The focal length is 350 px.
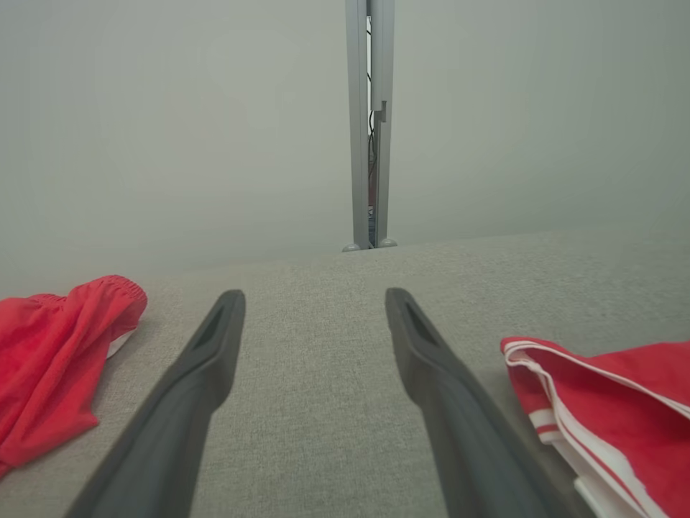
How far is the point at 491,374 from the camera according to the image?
0.228 m

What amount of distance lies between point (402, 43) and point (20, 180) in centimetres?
69.1

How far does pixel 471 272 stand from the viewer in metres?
0.351

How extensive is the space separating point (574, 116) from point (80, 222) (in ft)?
3.022

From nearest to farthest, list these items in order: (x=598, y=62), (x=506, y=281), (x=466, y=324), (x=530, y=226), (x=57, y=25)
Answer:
(x=466, y=324), (x=506, y=281), (x=57, y=25), (x=598, y=62), (x=530, y=226)

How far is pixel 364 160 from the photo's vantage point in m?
0.648

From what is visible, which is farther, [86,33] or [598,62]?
[598,62]

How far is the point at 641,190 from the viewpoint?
29.07 inches

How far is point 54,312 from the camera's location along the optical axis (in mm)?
266

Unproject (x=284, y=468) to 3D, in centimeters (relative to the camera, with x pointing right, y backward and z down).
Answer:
(-3.1, -17.8, 11.0)

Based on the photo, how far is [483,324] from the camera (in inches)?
10.78

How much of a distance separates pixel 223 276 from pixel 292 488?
0.832 ft

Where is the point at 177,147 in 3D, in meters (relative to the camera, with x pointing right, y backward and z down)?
(-0.285, -0.589, -0.189)

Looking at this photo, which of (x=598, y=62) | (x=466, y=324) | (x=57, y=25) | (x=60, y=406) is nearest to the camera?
(x=60, y=406)

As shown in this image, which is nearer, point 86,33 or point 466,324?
point 466,324

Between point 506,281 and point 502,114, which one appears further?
point 502,114

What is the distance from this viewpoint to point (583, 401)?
0.635 ft

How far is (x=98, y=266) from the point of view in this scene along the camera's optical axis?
666 millimetres

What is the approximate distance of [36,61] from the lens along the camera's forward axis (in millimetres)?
503

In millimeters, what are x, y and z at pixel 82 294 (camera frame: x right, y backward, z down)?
(-202, -255, 27)

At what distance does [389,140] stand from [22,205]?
676 millimetres

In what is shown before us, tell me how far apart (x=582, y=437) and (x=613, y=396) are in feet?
0.132

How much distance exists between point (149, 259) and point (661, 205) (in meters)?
1.057
